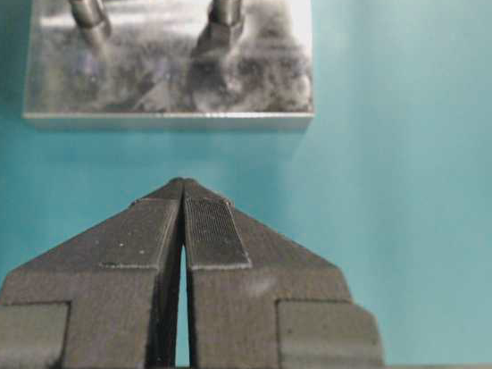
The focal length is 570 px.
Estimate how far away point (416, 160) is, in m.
0.31
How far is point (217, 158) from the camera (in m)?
0.31
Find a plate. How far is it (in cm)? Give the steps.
Location: (171, 96)
Endpoints: (29, 45), (311, 45)
Span in the image = 311 − 29 = 282 px
True span ≈ 15.1 cm
Distance from the camera = focal length × true span ÷ span in the image = 570 × 15.1 ÷ 282 = 30.5 cm
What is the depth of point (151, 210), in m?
0.12
